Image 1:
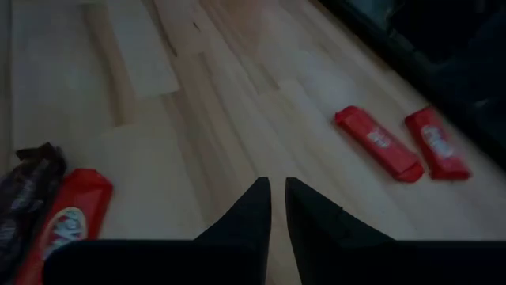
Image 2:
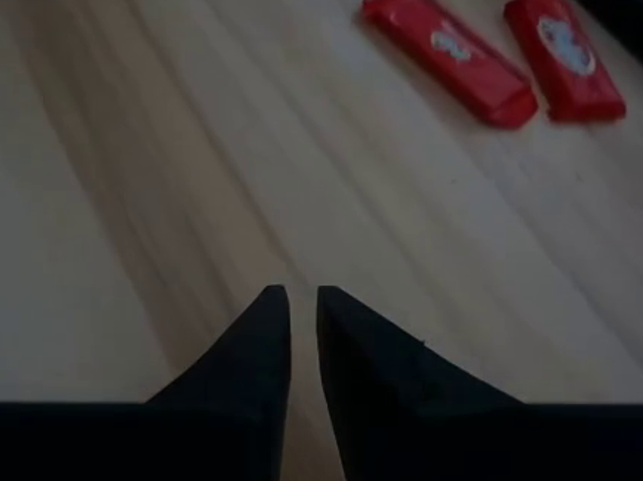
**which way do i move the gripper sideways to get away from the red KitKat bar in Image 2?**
left

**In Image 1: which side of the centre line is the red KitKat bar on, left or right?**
right

